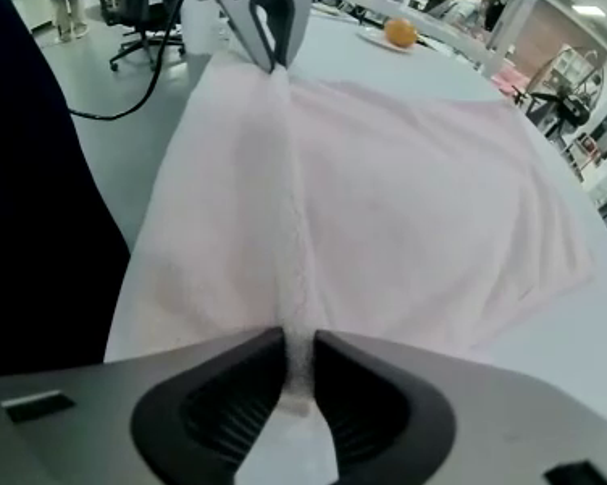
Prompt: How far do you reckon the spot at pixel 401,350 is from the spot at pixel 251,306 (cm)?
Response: Roughly 8.1 cm.

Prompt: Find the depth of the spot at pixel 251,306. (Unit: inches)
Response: Roughly 5.3 in.

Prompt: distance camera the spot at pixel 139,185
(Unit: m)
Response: Roughly 1.027 m.

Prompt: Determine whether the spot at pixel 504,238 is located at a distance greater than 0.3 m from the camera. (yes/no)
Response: No.

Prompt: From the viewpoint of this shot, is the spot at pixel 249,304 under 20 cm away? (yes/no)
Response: Yes.

